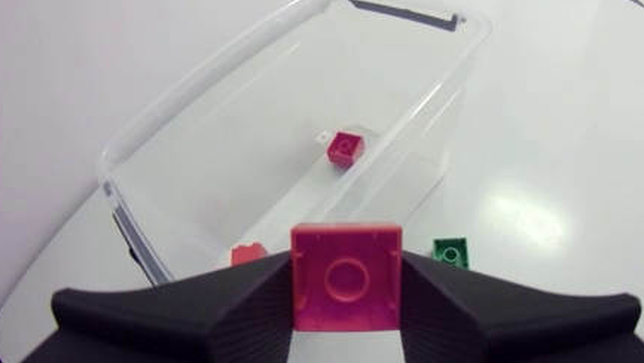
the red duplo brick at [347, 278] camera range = 3.9 inches.
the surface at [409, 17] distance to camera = 10.3 inches.
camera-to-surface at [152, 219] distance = 9.6 inches.
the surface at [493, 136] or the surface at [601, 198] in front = The surface at [601, 198].
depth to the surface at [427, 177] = 12.4 inches.
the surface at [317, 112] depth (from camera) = 15.3 inches.
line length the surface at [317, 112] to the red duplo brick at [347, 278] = 12.2 inches.
